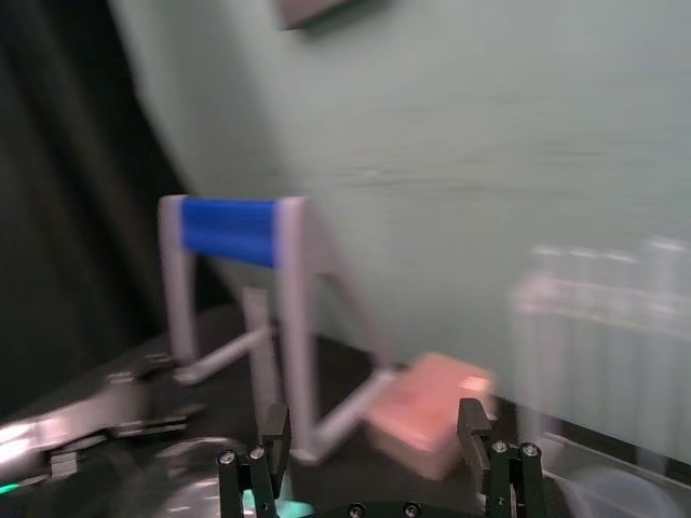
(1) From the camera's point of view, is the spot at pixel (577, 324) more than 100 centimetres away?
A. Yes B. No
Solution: B
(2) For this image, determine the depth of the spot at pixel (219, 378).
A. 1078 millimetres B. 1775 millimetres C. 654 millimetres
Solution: C
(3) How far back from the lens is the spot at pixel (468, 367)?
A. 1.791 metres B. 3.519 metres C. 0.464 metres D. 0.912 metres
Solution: C
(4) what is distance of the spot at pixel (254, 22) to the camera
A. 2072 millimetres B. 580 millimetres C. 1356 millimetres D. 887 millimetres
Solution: D
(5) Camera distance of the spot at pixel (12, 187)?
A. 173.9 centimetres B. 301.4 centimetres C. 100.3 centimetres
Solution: C
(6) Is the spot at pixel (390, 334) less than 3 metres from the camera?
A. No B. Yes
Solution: B
